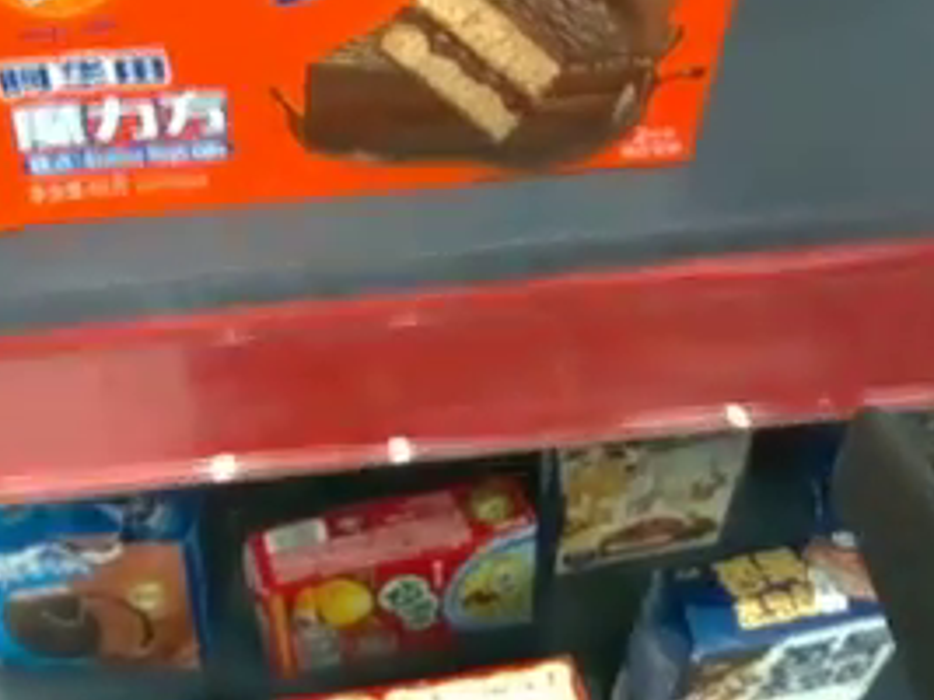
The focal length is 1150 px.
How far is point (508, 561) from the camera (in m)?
0.651
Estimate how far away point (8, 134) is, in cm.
27.9
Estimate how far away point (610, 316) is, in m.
0.293
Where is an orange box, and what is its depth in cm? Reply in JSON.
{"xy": [208, 36], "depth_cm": 26.0}
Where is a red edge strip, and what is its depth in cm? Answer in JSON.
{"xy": [767, 337], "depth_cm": 30.1}
